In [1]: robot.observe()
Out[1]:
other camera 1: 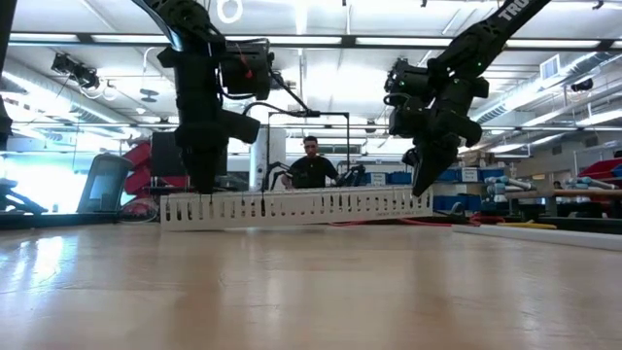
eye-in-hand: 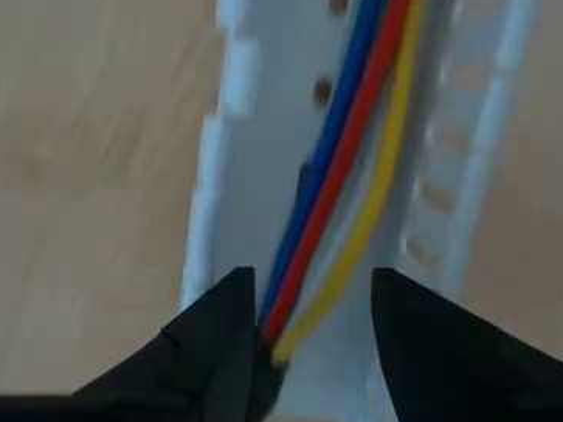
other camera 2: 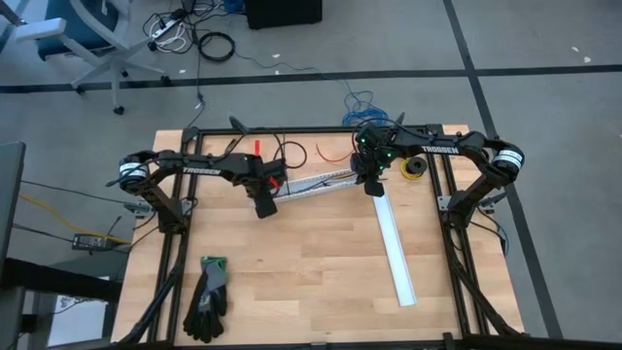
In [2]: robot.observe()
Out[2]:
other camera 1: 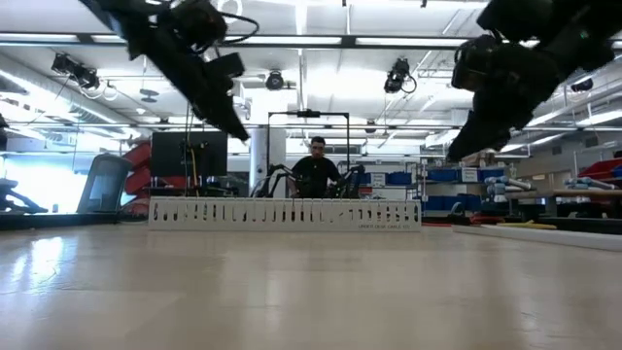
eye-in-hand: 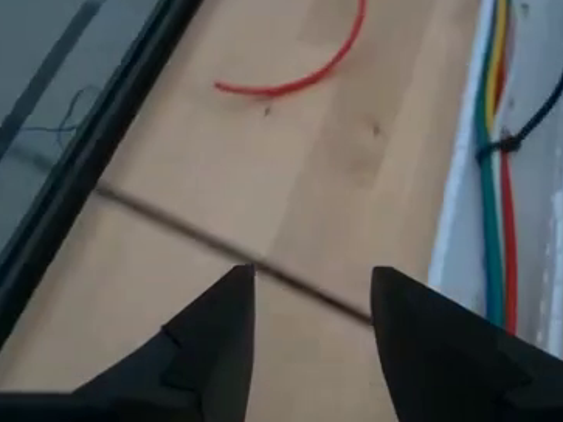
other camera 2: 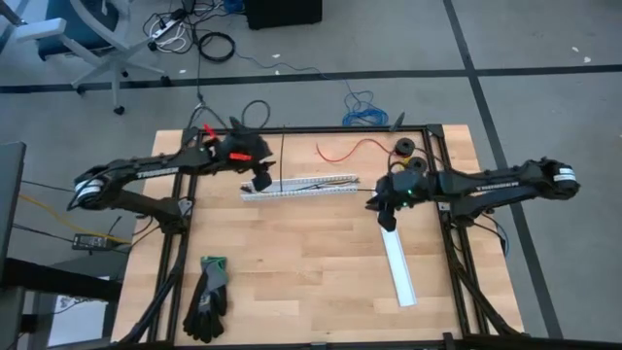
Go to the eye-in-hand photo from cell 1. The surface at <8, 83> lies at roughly 14 centimeters from the camera.
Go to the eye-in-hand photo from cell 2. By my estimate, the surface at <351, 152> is 30 centimeters from the camera.
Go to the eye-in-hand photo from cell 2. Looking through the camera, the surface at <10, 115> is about 143 centimeters away.
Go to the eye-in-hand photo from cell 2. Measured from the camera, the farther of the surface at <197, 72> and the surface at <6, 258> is the surface at <197, 72>.
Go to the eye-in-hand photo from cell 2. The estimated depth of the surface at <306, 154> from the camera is 30 centimeters.
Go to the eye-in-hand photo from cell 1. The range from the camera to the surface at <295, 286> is 14 centimeters.
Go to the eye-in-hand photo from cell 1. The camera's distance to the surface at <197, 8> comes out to 13 centimeters.
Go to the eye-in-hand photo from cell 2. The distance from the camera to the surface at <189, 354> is 7 centimeters.
